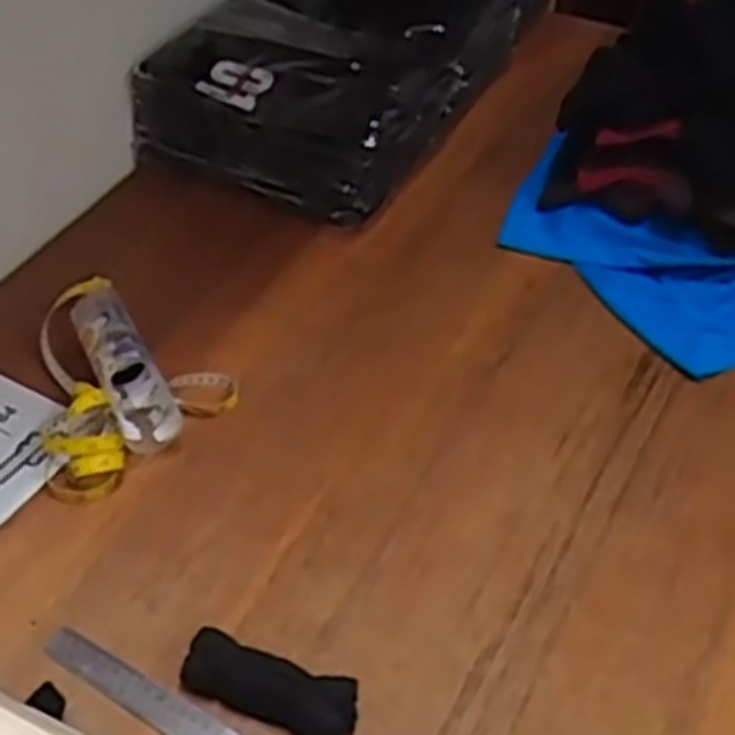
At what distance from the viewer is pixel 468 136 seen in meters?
1.403

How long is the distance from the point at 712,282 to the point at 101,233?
660 mm

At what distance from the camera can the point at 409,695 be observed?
2.593 ft

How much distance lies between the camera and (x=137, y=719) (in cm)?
75.6

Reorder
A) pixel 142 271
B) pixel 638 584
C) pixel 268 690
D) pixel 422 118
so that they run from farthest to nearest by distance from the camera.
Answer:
pixel 422 118 → pixel 142 271 → pixel 638 584 → pixel 268 690

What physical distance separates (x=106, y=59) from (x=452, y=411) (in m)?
0.557

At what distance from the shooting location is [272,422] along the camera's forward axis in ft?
3.196

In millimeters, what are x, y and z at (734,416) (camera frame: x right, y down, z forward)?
(356, 47, 1043)

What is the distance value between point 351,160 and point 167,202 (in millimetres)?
209

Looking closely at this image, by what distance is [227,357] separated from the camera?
3.573 ft

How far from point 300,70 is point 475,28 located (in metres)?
0.323

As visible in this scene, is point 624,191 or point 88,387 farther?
point 624,191

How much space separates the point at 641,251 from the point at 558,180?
123mm

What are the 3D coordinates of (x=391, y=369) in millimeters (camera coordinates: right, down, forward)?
(24, 2, 1039)

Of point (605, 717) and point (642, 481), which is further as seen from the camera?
point (642, 481)

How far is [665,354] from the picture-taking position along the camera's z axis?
1.121 metres

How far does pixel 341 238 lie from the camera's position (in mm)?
1188

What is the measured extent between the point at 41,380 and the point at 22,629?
277 mm

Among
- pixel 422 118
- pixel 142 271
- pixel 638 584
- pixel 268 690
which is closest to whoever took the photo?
pixel 268 690

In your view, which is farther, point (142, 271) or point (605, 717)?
point (142, 271)

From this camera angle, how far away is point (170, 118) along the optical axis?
1.204 metres

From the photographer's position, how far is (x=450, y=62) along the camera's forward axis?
4.216 feet

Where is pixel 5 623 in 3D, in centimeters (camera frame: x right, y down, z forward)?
(-27.5, 19.5, 79.3)
